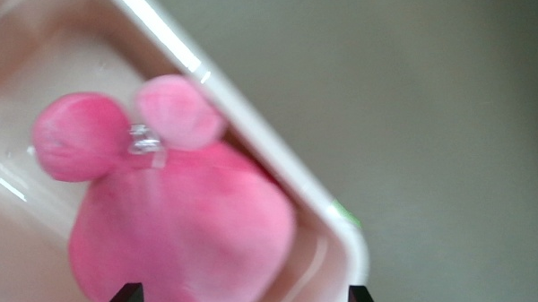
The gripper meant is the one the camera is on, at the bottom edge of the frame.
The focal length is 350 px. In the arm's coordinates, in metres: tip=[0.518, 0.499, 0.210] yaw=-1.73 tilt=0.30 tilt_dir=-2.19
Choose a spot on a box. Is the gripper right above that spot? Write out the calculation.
Box: pixel (280, 162)
Where the gripper would land: (221, 218)
Offset right in the picture: about 0.047 m
Offset up in the picture: about 0.037 m
Picture right, in the arm's axes = (cos(yaw), sin(yaw)) = (cos(-1.73), sin(-1.73)) = (-0.159, -0.987)
Picture up, in the arm's axes = (-sin(yaw), cos(yaw)) = (0.987, -0.159)
Move = offset right * picture right + offset up * picture up = 0.047 * (-0.159, -0.987) + 0.037 * (0.987, -0.159) = (0.029, -0.052) m
Target = tip + move = (0.518, 0.499) + (0.029, -0.052) = (0.547, 0.447) m
Distance to move = sqrt(0.029^2 + (-0.052)^2) = 0.060 m
Lined up (within 0.02 m)? 0.060 >= 0.02, so no
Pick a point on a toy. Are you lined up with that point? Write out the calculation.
Toy: pixel (180, 230)
Where the gripper would land: (221, 218)
Offset right in the picture: about -0.030 m
Offset up in the picture: about -0.007 m
Picture right, in the arm's axes = (cos(yaw), sin(yaw)) = (cos(-1.73), sin(-1.73)) = (-0.159, -0.987)
Picture up, in the arm's axes = (-sin(yaw), cos(yaw)) = (0.987, -0.159)
Move = offset right * picture right + offset up * picture up = -0.030 * (-0.159, -0.987) + (-0.007) * (0.987, -0.159) = (-0.002, 0.031) m
Target = tip + move = (0.518, 0.499) + (-0.002, 0.031) = (0.516, 0.530) m
Distance to move = sqrt((-0.002)^2 + 0.031^2) = 0.031 m
Lined up (within 0.02 m)? 0.031 >= 0.02, so no
